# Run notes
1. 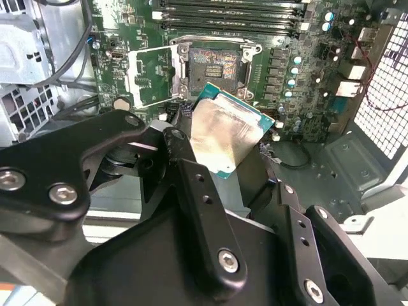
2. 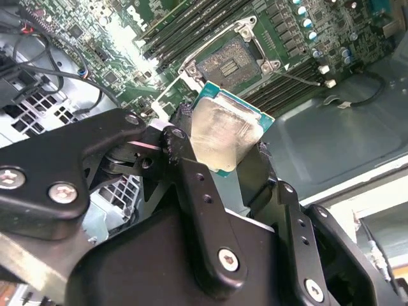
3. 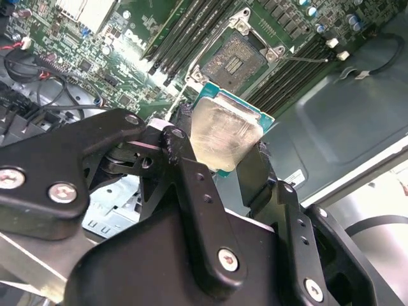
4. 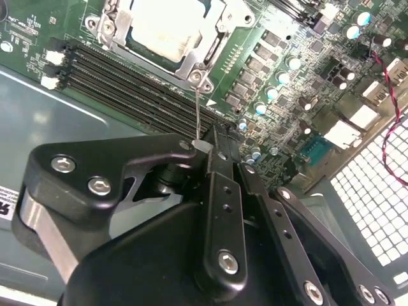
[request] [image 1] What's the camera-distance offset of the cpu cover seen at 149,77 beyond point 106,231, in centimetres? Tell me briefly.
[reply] Roughly 6.6 centimetres farther from the camera.
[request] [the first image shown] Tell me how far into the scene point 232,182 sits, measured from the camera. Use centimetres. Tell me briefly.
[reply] 28.2 centimetres.
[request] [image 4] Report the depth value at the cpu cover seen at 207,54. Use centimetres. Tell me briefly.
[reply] Maybe 18.2 centimetres.
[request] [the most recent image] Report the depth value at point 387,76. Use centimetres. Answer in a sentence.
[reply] I'd say 16.0 centimetres.
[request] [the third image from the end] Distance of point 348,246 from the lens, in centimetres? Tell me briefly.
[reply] Depth: 9.5 centimetres.
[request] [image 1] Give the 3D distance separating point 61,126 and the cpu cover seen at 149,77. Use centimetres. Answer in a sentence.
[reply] It's about 14.0 centimetres.
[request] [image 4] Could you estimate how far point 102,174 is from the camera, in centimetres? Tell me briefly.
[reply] Estimated at 7.3 centimetres.
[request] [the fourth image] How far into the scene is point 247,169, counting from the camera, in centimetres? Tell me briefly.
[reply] Roughly 12.3 centimetres from the viewpoint.
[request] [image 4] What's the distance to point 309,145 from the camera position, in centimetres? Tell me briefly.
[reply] Maybe 22.2 centimetres.
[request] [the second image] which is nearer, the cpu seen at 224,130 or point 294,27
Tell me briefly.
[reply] The cpu seen at 224,130.
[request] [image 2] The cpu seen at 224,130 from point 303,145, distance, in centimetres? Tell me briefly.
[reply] Roughly 16.0 centimetres in a straight line.
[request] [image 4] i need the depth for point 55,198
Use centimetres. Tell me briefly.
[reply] 6.5 centimetres, roughly.
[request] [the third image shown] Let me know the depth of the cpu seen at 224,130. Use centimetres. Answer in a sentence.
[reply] I'd say 14.4 centimetres.
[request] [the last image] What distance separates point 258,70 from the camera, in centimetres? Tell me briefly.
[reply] Around 18.5 centimetres.
